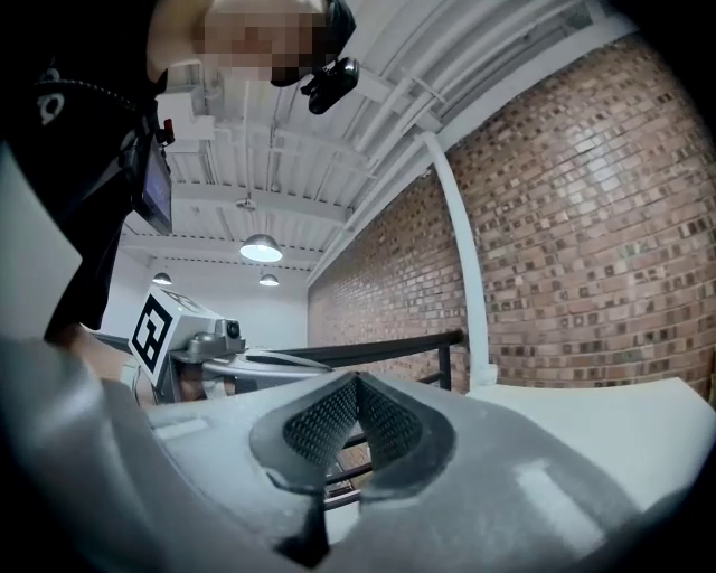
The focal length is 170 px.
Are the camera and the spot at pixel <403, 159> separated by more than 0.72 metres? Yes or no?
yes

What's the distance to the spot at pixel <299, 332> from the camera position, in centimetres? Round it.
The camera sees the spot at pixel <299, 332> at a depth of 470 centimetres.

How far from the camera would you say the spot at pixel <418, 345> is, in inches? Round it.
The distance between the lens and the spot at pixel <418, 345> is 30 inches.

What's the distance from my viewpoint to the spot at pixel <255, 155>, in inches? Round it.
The distance from the camera to the spot at pixel <255, 155> is 59 inches.

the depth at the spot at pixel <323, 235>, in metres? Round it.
Looking through the camera, the spot at pixel <323, 235> is about 3.55 metres away.

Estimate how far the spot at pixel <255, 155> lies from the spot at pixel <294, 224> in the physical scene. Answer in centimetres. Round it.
The spot at pixel <294, 224> and the spot at pixel <255, 155> sit about 158 centimetres from each other.

